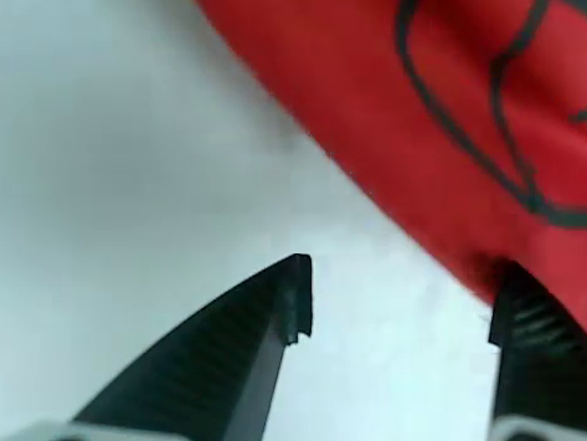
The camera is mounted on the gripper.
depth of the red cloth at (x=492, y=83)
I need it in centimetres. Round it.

14 cm

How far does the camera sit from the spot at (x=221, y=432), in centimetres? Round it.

8 cm

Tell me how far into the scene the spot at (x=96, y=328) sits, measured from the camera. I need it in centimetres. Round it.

16 cm

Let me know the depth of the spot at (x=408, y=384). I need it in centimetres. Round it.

17 cm

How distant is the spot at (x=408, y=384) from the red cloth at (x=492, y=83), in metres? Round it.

0.09 m

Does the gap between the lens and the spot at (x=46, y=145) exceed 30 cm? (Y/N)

N

